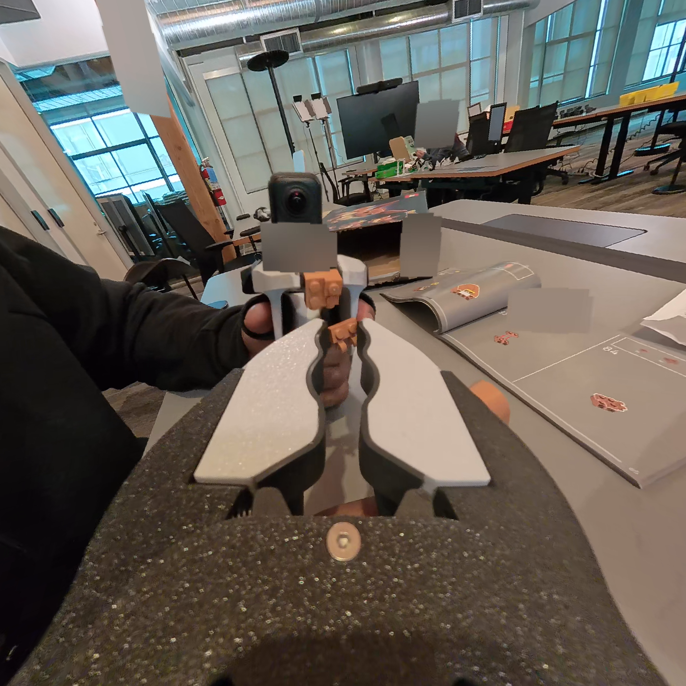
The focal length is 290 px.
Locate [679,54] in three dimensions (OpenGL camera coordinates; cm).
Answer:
(514.0, 440.8, -440.3)

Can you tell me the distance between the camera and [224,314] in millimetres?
301

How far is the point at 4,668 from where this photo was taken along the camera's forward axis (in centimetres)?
14.8

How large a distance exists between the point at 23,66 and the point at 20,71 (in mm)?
160

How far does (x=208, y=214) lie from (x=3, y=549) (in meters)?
2.97

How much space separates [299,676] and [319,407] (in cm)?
5.0

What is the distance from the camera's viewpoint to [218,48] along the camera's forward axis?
456.2 centimetres

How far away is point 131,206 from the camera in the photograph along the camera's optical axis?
4.871 feet

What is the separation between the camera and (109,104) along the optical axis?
400.2 cm

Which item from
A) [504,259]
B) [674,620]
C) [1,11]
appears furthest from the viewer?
[1,11]

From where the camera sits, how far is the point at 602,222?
475 mm

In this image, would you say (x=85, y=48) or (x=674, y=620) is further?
(x=85, y=48)

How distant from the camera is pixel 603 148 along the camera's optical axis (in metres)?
3.63

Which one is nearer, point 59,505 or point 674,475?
point 674,475

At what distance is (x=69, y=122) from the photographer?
3.96m

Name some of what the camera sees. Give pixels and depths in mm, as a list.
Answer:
- black sleeve (130, 334): 308 mm
- grey booklet (556, 371): 236 mm

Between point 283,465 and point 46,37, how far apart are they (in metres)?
5.03

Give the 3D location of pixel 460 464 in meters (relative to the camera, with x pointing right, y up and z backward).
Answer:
(0.027, -0.028, -0.067)
